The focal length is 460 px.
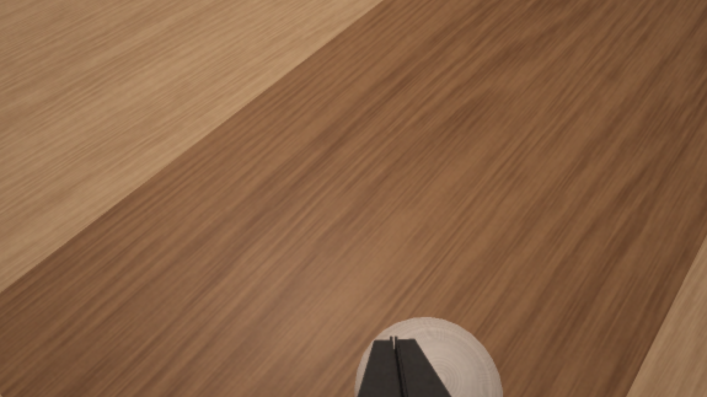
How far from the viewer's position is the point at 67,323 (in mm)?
219

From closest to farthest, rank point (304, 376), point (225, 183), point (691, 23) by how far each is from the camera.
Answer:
point (304, 376) → point (225, 183) → point (691, 23)

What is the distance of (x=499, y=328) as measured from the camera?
0.731ft

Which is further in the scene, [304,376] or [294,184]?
[294,184]

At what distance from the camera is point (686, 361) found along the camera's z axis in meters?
0.22

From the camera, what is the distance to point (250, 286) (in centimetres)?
23.0

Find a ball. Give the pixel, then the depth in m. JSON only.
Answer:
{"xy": [451, 364], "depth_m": 0.160}

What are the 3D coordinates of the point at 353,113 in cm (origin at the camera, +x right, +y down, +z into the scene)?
(0.0, -5.3, 28.9)

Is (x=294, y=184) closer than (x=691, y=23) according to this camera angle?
Yes

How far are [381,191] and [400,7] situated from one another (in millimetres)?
160

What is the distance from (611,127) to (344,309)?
0.666 ft

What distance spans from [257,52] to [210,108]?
0.185 ft

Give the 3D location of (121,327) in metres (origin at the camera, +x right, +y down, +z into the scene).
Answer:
(-0.110, 0.061, 0.218)

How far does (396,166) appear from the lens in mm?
270

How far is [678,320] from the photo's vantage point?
0.748 ft

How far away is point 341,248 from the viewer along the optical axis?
9.53 inches

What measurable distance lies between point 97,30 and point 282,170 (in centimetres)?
17.9

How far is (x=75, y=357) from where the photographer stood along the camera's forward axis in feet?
0.69
